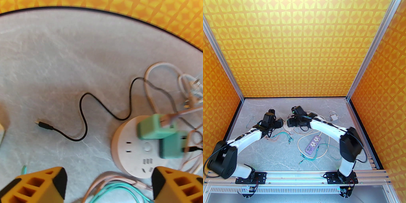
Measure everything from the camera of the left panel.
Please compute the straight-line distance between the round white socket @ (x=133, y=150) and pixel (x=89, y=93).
~11.6 cm
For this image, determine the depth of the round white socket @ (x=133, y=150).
~17.8 cm
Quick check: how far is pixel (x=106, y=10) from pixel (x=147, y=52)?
~20.0 cm
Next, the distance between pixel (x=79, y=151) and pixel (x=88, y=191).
~6.5 cm
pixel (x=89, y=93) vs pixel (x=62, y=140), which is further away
pixel (x=89, y=93)
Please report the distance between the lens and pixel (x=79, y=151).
~18.7 cm
